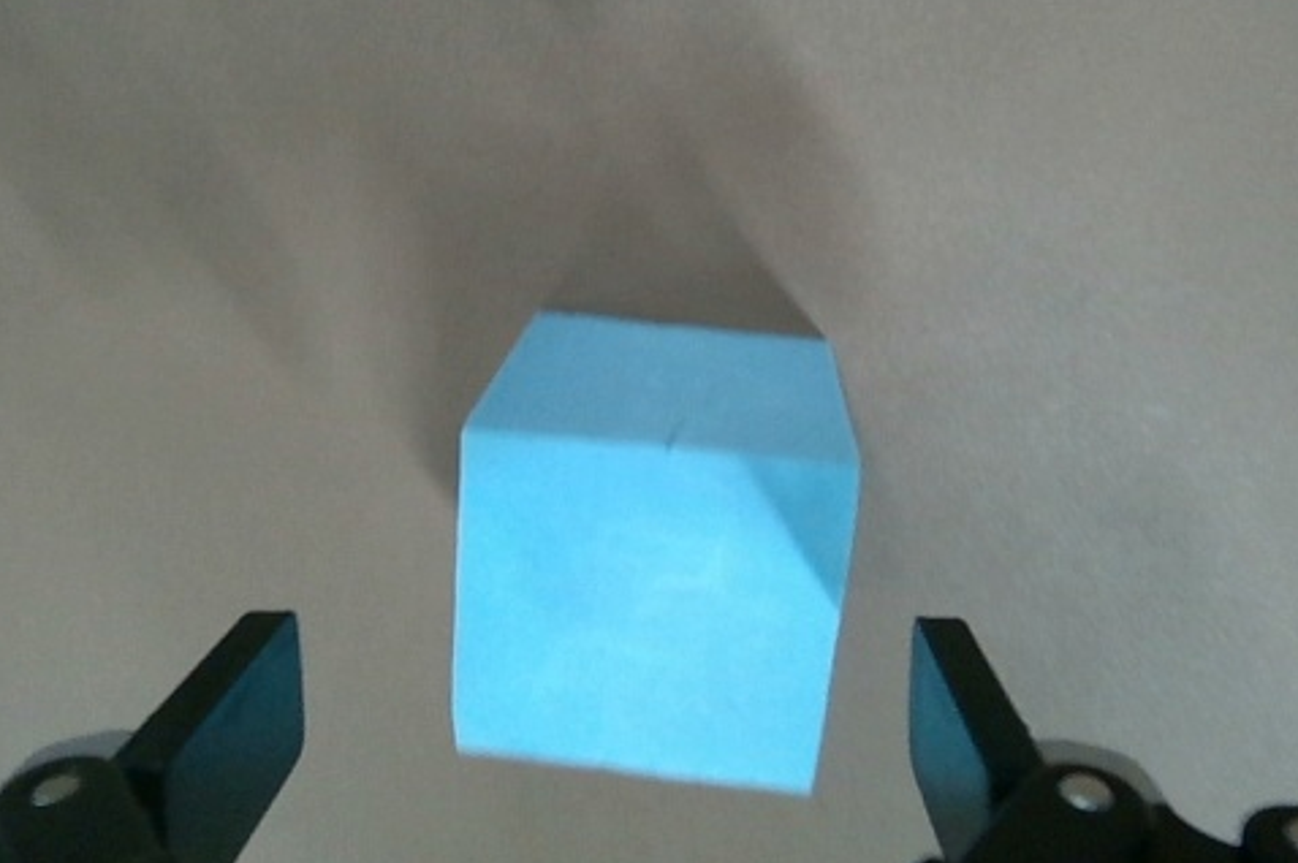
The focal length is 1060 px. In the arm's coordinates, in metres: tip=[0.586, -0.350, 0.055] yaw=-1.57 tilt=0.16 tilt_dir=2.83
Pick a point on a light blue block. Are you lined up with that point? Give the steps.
Light blue block: at (658, 484)
Going straight down, the gripper lands at: (605, 674)
Offset right in the image ≈ 0.009 m
Offset up in the image ≈ 0.033 m
Image right, in the arm's axes = (cos(yaw), sin(yaw)) = (cos(-1.57), sin(-1.57)) = (0.001, -1.000)
Image up, in the arm's axes = (-sin(yaw), cos(yaw)) = (1.000, 0.001)
Move = offset right × image right + offset up × image up = 0.009 × (0.001, -1.000) + 0.033 × (1.000, 0.001) = (0.033, -0.009) m
New position = tip + move = (0.586, -0.350) + (0.033, -0.009) = (0.619, -0.359) m
Distance to move = √(0.033² + (-0.009)²) = 0.034 m
Lined up (within 0.02 m)? 0.034 ≥ 0.02, so no
